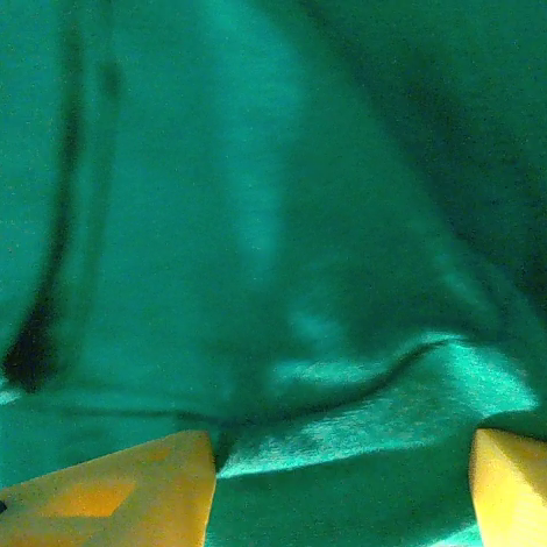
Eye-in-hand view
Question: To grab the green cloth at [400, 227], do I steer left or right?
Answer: right

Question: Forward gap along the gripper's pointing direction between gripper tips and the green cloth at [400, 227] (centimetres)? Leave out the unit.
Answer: 2.0

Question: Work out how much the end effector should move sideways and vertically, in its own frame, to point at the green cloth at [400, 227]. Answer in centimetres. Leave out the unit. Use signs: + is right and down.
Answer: (1.2, -4.2)

